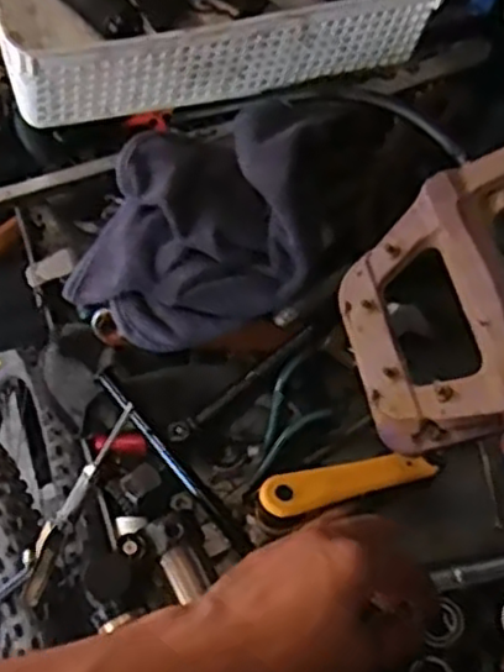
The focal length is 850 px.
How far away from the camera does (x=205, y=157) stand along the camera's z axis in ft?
1.90

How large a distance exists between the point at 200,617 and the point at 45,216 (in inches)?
17.09

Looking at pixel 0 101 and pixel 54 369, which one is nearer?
pixel 54 369

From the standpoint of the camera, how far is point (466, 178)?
31.5cm

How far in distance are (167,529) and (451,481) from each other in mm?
216

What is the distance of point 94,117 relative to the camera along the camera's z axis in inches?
24.50

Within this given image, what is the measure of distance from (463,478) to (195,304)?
0.748 ft

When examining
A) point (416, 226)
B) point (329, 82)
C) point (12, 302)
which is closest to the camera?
point (416, 226)

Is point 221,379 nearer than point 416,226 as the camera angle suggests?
No

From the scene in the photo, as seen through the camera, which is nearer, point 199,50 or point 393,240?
point 393,240

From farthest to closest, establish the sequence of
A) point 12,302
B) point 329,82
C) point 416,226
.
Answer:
1. point 12,302
2. point 329,82
3. point 416,226

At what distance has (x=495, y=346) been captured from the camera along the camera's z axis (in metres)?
0.28

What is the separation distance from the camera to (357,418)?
25.13 inches

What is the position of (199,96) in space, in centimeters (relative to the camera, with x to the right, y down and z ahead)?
(-4.0, -17.4, 64.3)

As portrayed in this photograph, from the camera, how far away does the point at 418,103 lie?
62.5cm

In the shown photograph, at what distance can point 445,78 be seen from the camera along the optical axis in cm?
63.2

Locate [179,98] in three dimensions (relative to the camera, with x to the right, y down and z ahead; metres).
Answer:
(-0.053, -0.171, 0.634)

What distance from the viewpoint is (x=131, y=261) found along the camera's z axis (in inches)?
22.67

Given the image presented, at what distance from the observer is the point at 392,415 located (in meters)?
0.30

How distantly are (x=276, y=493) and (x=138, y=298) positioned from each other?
16.3 centimetres

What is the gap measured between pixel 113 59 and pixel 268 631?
37.5 centimetres

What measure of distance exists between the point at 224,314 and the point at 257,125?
0.411ft

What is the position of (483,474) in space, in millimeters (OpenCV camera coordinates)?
(165, 100, 608)
